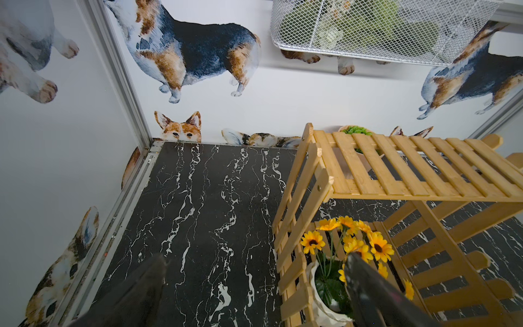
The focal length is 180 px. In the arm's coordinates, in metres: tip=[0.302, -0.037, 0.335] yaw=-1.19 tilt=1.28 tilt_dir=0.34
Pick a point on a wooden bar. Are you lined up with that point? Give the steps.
Wooden bar: at (407, 175)
Spot straight below the gripper: below the image
Offset right in the image ≈ 0.184 m
Offset up in the image ≈ 0.108 m
Image right, in the arm's axes = (cos(yaw), sin(yaw)) = (cos(-1.19), sin(-1.19)) = (0.372, -0.928)
Image up, in the arm's axes = (-sin(yaw), cos(yaw)) = (0.928, 0.372)
Move = offset right · image right + offset up · image up = 0.184 · (0.372, -0.928) + 0.108 · (0.928, 0.372) = (0.169, -0.131) m
Target = tip + move = (0.302, -0.037) + (0.169, -0.131) = (0.471, -0.168) m
Length of the move = √(0.169² + (-0.131)²) = 0.214 m
Lined up (within 0.02 m)? 0.214 ≥ 0.02, so no
